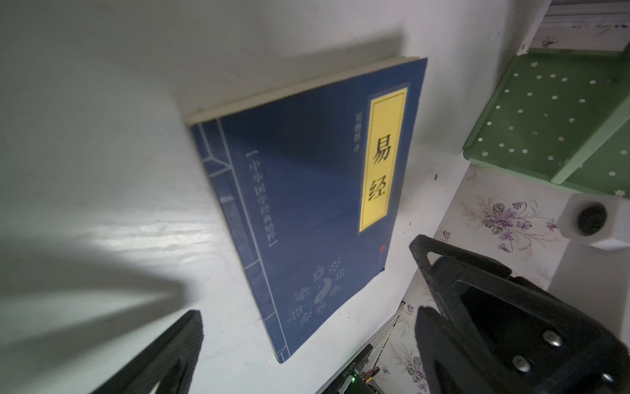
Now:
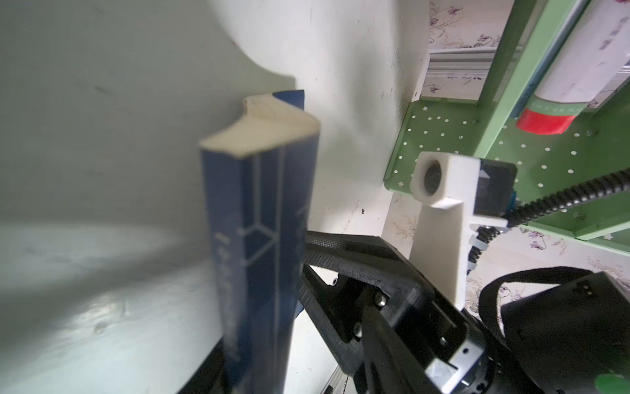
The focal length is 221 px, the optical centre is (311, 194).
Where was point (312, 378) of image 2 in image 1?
[358, 331]
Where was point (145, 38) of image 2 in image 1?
out of view
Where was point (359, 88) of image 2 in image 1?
[468, 20]
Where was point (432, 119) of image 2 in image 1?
[543, 78]
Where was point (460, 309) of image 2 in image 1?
moved
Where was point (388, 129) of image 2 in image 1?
[483, 85]
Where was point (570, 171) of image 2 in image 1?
out of view
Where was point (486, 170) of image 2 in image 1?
moved
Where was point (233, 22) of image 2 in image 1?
out of view
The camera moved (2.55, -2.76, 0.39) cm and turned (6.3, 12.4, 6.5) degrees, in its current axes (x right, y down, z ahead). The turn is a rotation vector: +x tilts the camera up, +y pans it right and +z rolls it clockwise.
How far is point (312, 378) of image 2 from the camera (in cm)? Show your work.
Same point in image 1: (358, 331)
Lens distortion: small, but non-square pixels can throw off triangulation
Depth by eye ≈ 34.9 cm
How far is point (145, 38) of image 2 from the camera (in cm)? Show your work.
Same point in image 1: out of view, so can't triangulate
Depth by eye ≈ 6.8 cm
